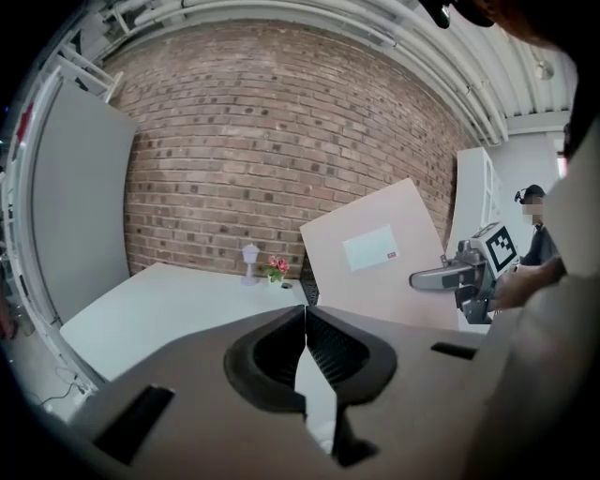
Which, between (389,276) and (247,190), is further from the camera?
(247,190)

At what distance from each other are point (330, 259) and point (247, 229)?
495 millimetres

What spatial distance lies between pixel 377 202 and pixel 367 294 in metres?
0.164

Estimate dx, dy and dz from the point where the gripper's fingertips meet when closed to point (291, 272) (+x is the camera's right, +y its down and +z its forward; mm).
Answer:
(-63, 125, 621)

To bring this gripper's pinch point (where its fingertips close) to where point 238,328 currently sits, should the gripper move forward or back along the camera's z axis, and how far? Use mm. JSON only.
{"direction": "back", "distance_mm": 45}

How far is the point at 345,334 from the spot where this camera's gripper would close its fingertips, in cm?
5.1

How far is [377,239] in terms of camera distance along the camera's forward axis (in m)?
0.226

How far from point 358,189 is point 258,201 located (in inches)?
20.31

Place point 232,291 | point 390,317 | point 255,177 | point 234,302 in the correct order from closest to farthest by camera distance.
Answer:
point 390,317, point 234,302, point 232,291, point 255,177

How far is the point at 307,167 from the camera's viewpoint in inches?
24.85

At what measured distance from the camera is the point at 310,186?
65.4cm

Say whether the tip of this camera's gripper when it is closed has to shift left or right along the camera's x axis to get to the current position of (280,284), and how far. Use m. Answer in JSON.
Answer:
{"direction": "left", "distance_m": 0.101}

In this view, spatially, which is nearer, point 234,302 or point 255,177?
point 234,302

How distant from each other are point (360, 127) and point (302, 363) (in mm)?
1037

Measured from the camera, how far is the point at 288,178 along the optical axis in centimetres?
62.8

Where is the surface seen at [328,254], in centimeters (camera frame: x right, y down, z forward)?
(5.2, 3.1, 26.7)

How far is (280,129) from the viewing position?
56.8 cm

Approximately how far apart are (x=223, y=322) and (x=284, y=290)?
0.994ft

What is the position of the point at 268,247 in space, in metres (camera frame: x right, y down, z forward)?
(-0.161, 0.042, 0.680)

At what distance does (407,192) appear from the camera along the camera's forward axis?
8.10 inches

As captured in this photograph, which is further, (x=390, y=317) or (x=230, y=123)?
(x=230, y=123)

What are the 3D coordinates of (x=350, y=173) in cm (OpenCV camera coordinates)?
(25.2, -33.5, 67.5)

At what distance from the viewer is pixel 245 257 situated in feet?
1.925

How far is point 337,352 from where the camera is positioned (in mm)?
65

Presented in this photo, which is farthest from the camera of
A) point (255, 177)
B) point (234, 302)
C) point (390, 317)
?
point (255, 177)

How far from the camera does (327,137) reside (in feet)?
2.013

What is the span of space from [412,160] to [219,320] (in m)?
1.305
